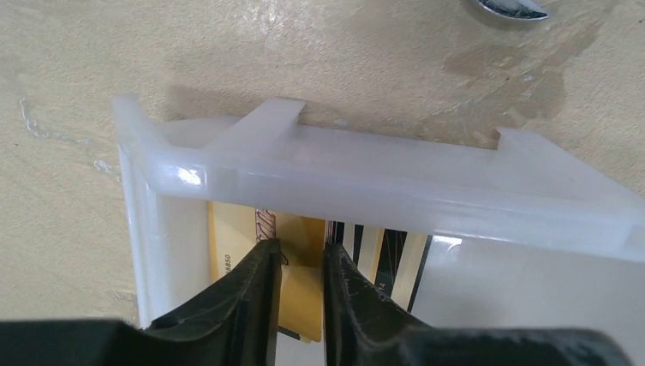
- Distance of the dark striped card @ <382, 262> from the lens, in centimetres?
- 17.3 centimetres
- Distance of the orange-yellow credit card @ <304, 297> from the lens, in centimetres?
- 15.2 centimetres
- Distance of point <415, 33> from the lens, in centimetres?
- 13.7 centimetres
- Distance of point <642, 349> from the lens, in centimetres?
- 18.4 centimetres
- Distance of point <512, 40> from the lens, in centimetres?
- 13.5 centimetres
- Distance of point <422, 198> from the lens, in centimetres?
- 7.9 centimetres
